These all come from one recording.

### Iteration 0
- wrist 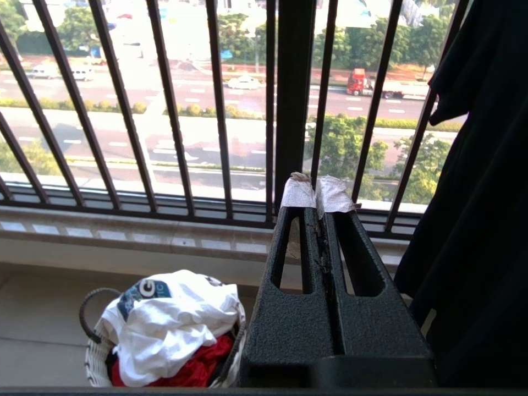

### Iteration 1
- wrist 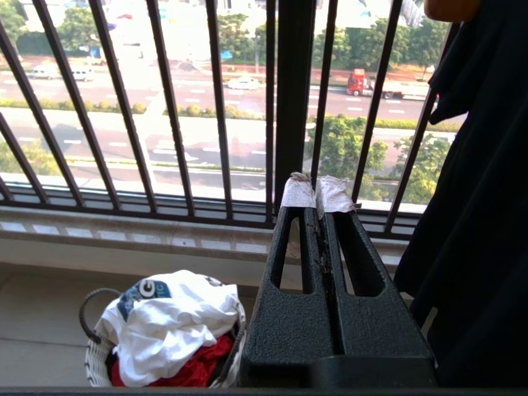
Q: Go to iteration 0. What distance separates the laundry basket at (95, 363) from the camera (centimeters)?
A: 90
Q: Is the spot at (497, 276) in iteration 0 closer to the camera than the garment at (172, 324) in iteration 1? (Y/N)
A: Y
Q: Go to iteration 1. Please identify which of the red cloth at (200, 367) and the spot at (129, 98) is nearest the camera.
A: red cloth at (200, 367)
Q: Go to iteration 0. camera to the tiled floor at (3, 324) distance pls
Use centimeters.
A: 132
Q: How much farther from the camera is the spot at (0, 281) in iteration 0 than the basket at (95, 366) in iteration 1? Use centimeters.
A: 55
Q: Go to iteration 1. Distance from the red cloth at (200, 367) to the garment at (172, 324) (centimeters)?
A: 12
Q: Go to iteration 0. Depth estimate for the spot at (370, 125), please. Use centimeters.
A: 91
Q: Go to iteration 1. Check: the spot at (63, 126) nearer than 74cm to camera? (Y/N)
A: N
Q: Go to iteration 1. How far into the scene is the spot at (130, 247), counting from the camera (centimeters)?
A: 124
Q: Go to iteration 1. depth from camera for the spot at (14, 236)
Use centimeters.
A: 128
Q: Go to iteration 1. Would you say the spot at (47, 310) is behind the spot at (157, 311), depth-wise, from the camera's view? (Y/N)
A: Y
